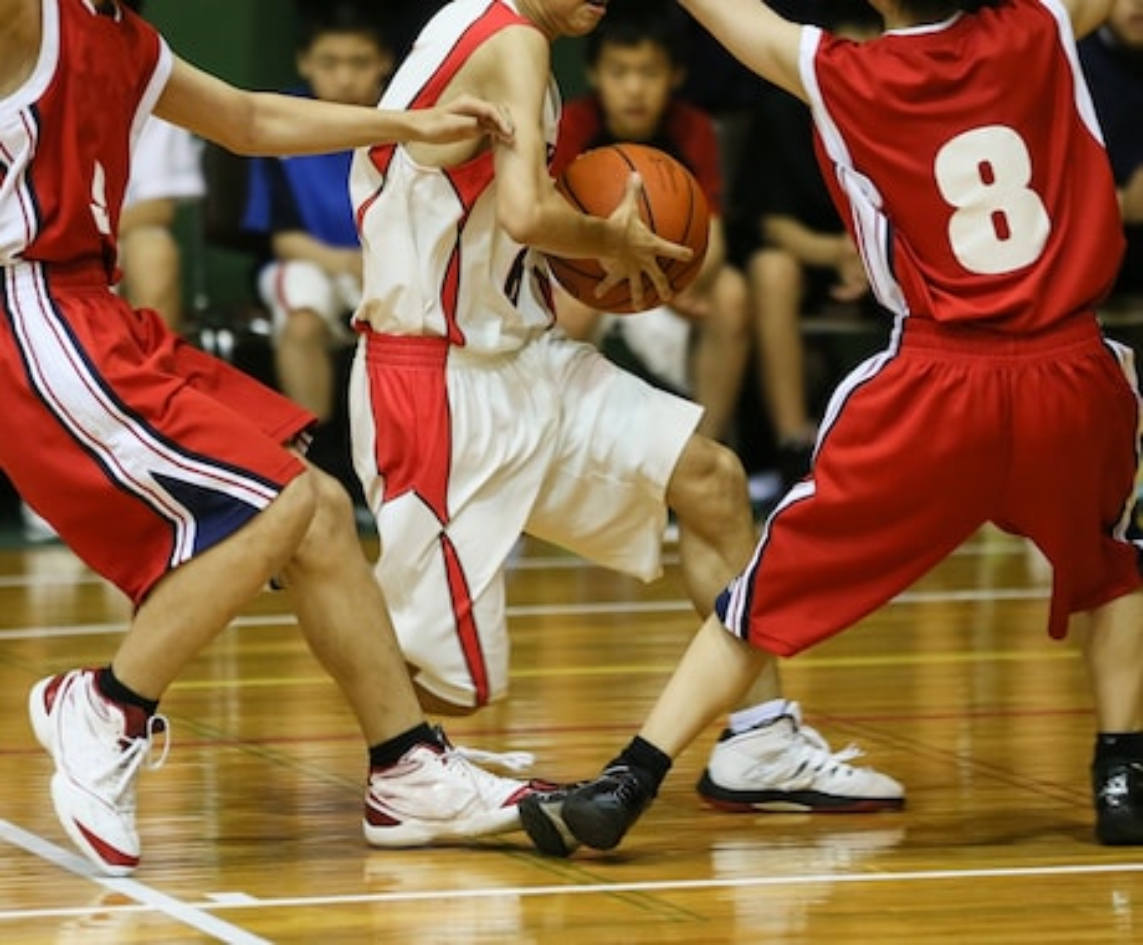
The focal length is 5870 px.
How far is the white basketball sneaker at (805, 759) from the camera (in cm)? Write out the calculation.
Edge pixels: (696, 786), (904, 788)
Actual size across the view ~ 39.1 cm
Apparent size = sqrt((904 - 696)**2 + (788 - 786)**2) = 208 px
Depth = focal length * actual size / apparent size = 5870 * 39.1 / 208 = 1103.4 cm
